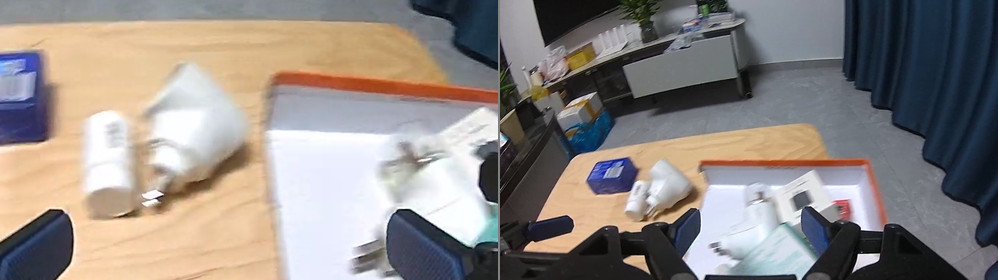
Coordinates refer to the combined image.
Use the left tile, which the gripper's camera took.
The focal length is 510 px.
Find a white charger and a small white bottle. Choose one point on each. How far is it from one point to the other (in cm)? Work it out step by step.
White charger: at (195, 124), depth ≈ 27.2 cm
Small white bottle: at (111, 162), depth ≈ 25.9 cm
Offset in the image plane ≈ 4.8 cm
Depth offset = 27.2 - 25.9 = 1.3 cm
Distance = √(offset in the image plane² + depth offset²) = √(4.8² + 1.3²) = 5.0 cm
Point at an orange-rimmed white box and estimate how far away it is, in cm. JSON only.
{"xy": [424, 90], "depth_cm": 32.0}
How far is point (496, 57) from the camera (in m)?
1.118
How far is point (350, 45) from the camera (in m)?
0.431
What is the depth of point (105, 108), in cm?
32.8
